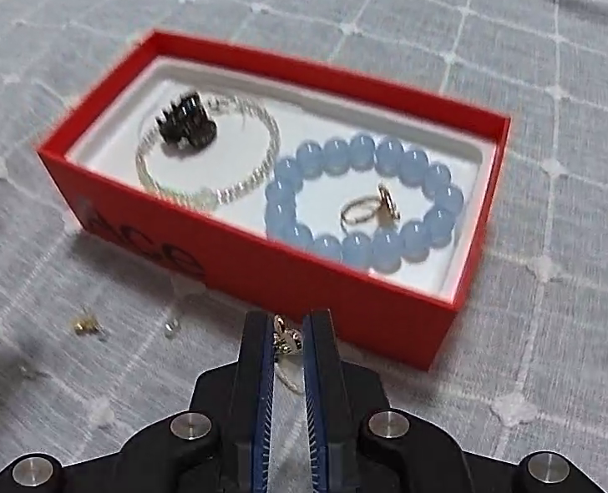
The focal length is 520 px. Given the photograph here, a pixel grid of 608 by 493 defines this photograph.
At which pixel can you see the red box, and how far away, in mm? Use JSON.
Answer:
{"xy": [396, 317], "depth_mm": 168}

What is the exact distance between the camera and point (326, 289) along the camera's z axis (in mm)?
172

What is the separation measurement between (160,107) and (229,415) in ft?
0.605

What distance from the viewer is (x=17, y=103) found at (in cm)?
29.6

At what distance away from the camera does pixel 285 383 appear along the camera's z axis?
0.641ft

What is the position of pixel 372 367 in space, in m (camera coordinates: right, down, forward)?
(0.027, 0.048, 0.198)

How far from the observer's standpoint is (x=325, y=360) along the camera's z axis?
10.2cm

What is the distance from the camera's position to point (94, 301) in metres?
0.216

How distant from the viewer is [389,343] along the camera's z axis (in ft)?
0.610

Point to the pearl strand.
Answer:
(204, 157)

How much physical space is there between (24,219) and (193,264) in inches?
4.27

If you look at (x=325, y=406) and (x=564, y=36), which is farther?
(x=564, y=36)

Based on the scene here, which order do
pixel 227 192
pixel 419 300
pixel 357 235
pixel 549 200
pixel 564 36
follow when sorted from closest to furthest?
pixel 419 300 < pixel 357 235 < pixel 227 192 < pixel 549 200 < pixel 564 36

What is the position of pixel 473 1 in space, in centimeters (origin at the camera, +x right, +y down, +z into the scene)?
(13.5, -18.9, 35.5)

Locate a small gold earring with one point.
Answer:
(286, 342)

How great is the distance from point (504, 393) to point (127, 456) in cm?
15.6

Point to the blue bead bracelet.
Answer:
(362, 199)

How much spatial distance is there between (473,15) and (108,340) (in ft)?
1.074

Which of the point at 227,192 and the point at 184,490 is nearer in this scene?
the point at 184,490

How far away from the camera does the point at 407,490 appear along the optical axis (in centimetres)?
7.1

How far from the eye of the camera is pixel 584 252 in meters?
0.221
